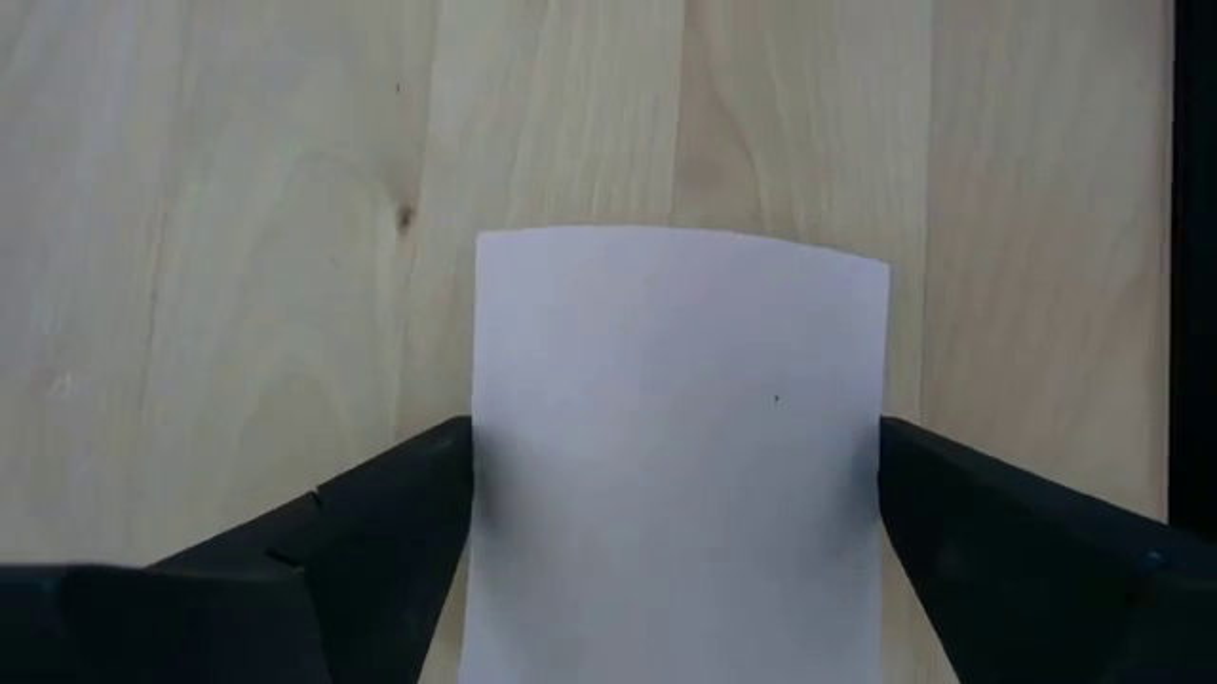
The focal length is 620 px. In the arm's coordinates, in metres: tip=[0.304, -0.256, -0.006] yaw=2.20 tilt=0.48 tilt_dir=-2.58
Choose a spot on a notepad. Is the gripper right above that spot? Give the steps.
Notepad: pixel (679, 361)
Spot straight below the gripper: (671, 455)
Gap right in the picture ~ -0.002 m
Gap up in the picture ~ 0.015 m
Picture right, in the arm's axes = (cos(yaw), sin(yaw)) = (cos(2.20), sin(2.20)) = (-0.589, 0.808)
Picture up, in the arm's axes = (-sin(yaw), cos(yaw)) = (-0.808, -0.589)
Move = gap right * picture right + gap up * picture up = -0.002 * (-0.589, 0.808) + 0.015 * (-0.808, -0.589) = (-0.011, -0.010) m
New position = tip + move = (0.304, -0.256) + (-0.011, -0.010) = (0.293, -0.266) m
Length of the move = sqrt((-0.011)**2 + (-0.010)**2) = 0.015 m
Lined up (within 0.02 m)? 0.015 < 0.02, so yes
